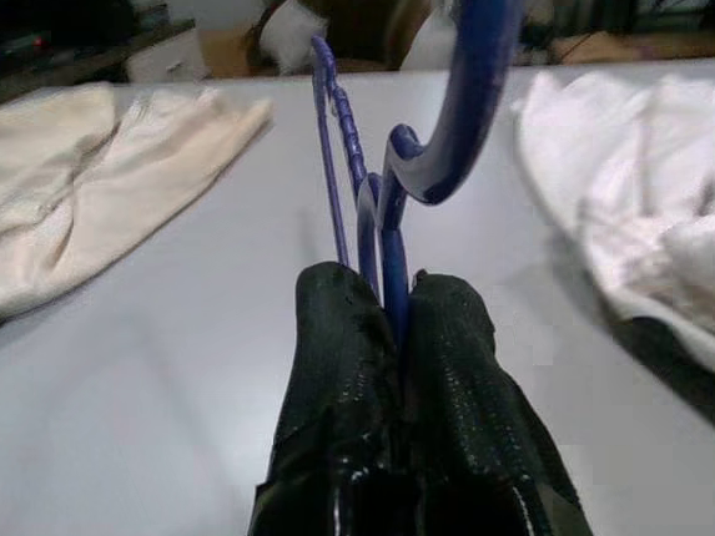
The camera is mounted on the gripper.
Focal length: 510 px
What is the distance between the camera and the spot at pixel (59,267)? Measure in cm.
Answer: 35.1
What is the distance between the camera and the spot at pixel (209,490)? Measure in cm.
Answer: 21.2
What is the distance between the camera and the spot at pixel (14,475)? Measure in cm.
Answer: 22.6
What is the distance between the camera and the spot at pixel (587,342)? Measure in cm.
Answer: 26.3
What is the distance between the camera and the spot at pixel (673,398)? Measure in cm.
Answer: 22.8
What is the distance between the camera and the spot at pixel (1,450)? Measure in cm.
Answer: 23.9
